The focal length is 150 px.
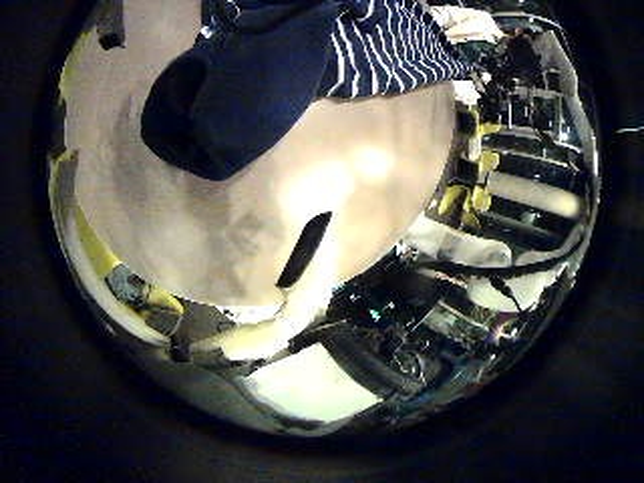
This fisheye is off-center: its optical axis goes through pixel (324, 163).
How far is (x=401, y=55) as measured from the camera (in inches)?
7.96

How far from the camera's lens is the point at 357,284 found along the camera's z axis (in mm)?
331

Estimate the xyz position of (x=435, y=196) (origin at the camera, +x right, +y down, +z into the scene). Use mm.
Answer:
(1705, 510, 1975)

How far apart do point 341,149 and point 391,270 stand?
0.475m

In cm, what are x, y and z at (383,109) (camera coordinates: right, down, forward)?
(8.4, -7.6, 20.2)

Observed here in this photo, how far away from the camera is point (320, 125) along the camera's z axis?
0.529 feet

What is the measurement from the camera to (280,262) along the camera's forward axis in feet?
0.532

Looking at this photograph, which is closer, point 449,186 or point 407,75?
point 407,75

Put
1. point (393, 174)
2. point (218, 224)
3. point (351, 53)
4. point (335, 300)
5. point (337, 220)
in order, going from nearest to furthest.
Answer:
point (218, 224)
point (351, 53)
point (337, 220)
point (393, 174)
point (335, 300)

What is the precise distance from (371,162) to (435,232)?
1.038 feet

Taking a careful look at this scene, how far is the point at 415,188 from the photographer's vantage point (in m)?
0.276

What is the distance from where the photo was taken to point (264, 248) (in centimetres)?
15.1

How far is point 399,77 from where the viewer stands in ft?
0.639

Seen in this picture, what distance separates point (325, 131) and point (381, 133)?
9.0cm

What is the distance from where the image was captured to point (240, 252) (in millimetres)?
138

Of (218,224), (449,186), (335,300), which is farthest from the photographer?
(449,186)

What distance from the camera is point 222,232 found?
0.127 meters

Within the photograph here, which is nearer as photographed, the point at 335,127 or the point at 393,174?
the point at 335,127

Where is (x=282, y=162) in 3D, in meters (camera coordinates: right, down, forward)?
(-0.041, -0.001, 0.148)

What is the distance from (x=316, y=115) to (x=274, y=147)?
56 mm

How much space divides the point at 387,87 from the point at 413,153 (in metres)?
0.135

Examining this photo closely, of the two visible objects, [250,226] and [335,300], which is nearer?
[250,226]

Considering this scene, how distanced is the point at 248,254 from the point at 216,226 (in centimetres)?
4.9
